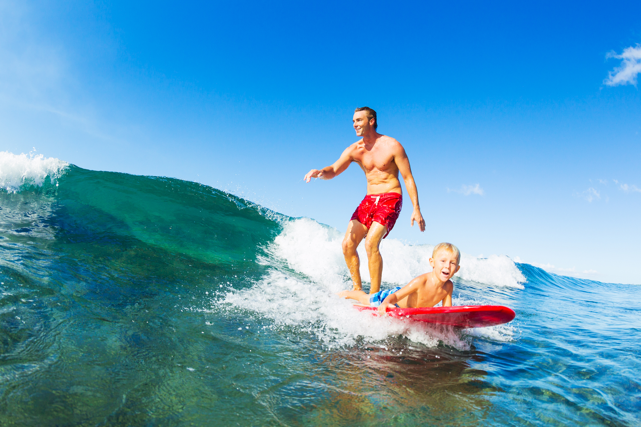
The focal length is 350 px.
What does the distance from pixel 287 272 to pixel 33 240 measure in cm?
406

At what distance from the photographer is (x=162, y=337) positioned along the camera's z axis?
111 inches

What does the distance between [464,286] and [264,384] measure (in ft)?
29.5

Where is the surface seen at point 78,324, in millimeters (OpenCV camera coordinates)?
(-1928, 883, 2791)

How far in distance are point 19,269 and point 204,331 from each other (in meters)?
2.14

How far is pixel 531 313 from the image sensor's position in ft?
21.3

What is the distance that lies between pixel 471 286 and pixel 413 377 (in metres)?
8.77

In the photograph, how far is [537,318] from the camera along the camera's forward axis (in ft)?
19.1

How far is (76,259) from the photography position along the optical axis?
4523 mm

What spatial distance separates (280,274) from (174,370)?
4.22 m

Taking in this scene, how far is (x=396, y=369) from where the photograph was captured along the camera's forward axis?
2.78 metres

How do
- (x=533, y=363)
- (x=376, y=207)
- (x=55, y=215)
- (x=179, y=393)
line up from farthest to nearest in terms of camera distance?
(x=55, y=215)
(x=376, y=207)
(x=533, y=363)
(x=179, y=393)

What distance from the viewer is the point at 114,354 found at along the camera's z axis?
2.42 m

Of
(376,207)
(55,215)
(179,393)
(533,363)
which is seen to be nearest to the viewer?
(179,393)

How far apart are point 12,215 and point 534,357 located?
811cm

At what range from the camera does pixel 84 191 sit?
9109 mm

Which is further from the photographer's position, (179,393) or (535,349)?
(535,349)

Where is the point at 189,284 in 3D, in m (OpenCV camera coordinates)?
(-1.76, 0.95, 4.71)

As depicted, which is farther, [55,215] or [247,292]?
[55,215]

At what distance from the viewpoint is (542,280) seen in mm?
14859

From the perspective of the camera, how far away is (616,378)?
2980mm

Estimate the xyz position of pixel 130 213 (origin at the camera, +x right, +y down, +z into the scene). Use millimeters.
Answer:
(-4403, 0, 8125)
